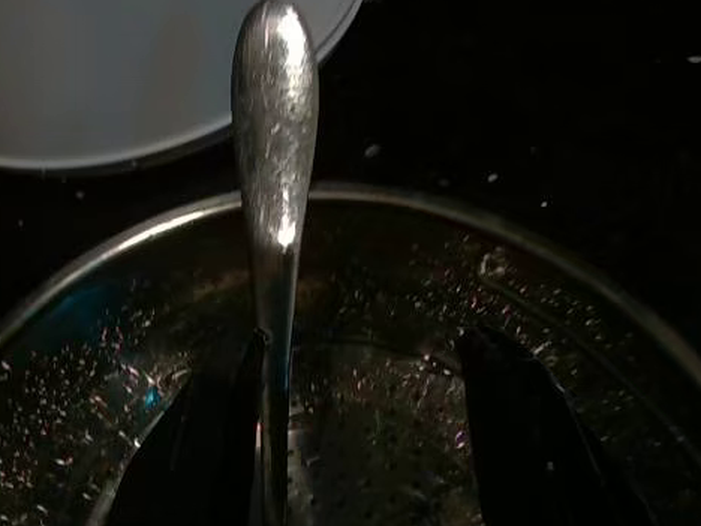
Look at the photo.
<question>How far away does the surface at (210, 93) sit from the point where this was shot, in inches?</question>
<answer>It's about 8 inches away.</answer>
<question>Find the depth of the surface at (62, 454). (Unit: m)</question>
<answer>0.14 metres.</answer>
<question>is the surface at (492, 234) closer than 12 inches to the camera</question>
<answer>Yes</answer>
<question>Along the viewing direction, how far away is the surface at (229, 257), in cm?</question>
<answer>I'd estimate 15 centimetres.</answer>
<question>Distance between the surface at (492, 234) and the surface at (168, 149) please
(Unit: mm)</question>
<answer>That's roughly 130 millimetres.</answer>
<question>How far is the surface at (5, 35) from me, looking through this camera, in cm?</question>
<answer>That's 17 centimetres.</answer>
